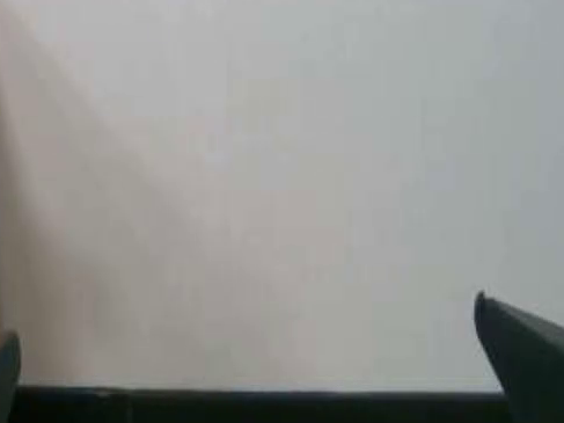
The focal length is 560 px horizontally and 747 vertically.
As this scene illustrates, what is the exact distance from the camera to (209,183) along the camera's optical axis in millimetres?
656

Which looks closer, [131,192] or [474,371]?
[131,192]

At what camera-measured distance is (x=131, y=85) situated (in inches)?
24.24

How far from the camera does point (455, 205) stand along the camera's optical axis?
0.698 m

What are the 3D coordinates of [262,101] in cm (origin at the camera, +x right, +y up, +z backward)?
(-2.4, 9.1, -63.8)

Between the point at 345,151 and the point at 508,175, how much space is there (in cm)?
19.3

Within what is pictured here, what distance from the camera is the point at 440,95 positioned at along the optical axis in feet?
2.164

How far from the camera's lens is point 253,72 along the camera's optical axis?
24.73 inches

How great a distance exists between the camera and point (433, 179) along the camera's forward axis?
0.686 metres

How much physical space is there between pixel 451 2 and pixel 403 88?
0.258ft

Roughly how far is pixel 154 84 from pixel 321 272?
0.262 m

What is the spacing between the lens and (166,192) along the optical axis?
65.2 cm

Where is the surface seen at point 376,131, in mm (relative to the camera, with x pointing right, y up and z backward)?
(104, 66, -662)

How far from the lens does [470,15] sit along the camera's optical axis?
64.1 cm

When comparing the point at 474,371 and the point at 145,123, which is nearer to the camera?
the point at 145,123

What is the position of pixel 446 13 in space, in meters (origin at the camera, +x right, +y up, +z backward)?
(0.171, 0.155, -0.637)

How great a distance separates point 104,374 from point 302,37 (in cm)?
40.2

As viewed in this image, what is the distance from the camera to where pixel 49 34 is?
1.936 feet

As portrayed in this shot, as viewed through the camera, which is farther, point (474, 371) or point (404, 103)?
point (474, 371)

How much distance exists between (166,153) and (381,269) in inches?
11.12

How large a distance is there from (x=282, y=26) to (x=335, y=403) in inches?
14.59
